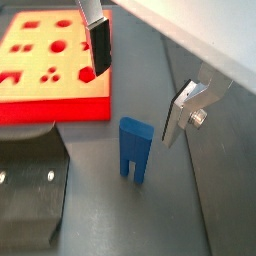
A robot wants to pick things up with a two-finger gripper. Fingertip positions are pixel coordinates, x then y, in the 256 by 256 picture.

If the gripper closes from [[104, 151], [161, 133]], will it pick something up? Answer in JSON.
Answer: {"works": true}

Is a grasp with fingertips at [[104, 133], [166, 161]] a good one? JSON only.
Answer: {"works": true}

